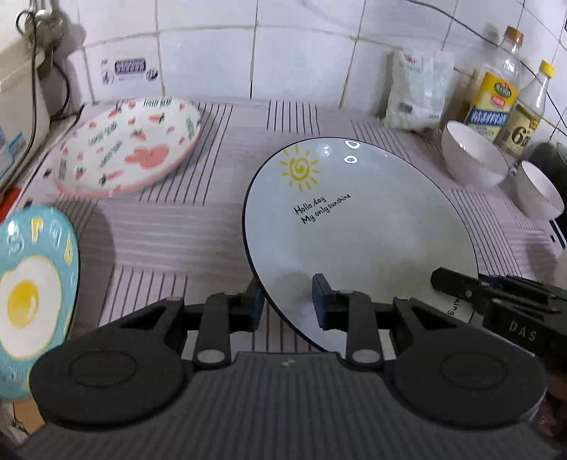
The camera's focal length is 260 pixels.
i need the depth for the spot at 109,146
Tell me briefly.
About 0.288 metres from the camera.
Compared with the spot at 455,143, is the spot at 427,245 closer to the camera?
yes
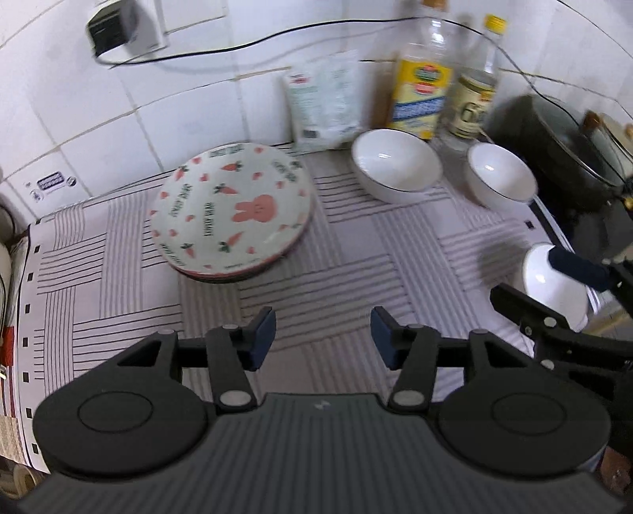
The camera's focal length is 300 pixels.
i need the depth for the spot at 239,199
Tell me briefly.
About 0.363 metres from the camera.
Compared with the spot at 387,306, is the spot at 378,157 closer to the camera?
no
